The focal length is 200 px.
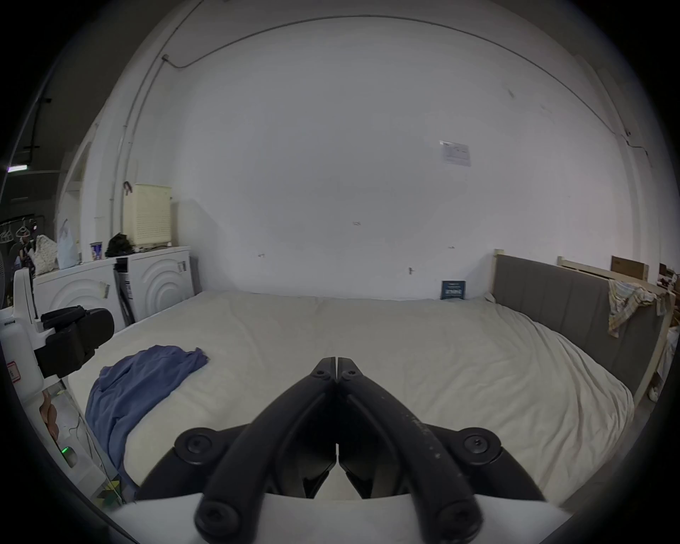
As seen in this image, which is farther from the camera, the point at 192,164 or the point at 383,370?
the point at 192,164

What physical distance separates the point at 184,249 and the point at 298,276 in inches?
35.18

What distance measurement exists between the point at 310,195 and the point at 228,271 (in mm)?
816

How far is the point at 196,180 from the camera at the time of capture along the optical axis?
4.109 ft

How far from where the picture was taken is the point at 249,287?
1.346 meters

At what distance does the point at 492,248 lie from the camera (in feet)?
3.643

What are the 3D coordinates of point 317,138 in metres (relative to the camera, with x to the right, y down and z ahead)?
(-0.146, -0.870, 1.116)

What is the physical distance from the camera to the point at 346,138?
1.099m

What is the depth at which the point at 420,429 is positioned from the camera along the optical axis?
0.049 meters

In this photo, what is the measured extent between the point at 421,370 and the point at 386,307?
1.756ft

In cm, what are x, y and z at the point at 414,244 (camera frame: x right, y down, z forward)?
(45.8, -17.3, 117.5)

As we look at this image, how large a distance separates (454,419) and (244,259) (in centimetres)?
142.6

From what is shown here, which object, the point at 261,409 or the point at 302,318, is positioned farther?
the point at 302,318

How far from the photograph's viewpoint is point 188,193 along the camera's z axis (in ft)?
4.205

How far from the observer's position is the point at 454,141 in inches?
40.15

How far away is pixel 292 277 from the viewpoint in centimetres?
129.4

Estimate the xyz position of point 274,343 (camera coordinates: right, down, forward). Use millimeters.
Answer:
(-234, 250, 662)

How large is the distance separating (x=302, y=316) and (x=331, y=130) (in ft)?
3.782

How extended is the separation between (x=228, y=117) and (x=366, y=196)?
130.8 cm

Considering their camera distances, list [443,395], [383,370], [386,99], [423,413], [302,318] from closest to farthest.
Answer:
1. [423,413]
2. [443,395]
3. [383,370]
4. [302,318]
5. [386,99]

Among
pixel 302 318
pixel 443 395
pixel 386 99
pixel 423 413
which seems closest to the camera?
pixel 423 413

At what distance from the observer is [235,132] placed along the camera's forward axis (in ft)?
3.772

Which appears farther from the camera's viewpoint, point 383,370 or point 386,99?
point 386,99
